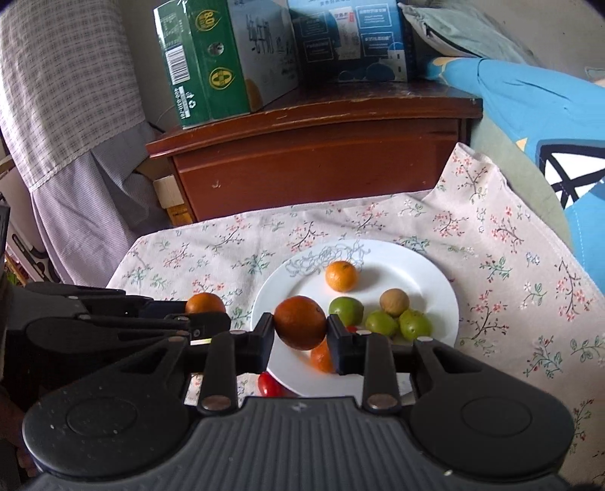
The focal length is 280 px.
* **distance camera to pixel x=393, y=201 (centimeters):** 39
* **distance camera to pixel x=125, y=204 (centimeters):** 53
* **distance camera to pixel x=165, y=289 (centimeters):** 35
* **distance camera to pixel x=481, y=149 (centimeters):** 31
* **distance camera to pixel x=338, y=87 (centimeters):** 43
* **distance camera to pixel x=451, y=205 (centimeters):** 36
